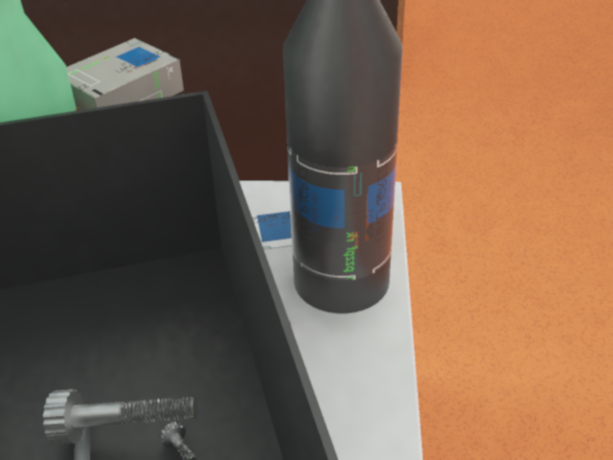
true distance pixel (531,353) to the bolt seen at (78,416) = 1.22 metres
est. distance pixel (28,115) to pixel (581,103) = 2.04 metres
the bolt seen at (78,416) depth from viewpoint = 0.57 metres
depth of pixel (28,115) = 0.64 metres
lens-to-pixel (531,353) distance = 1.61 metres
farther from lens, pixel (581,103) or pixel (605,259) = pixel (581,103)
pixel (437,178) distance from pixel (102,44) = 1.15 metres
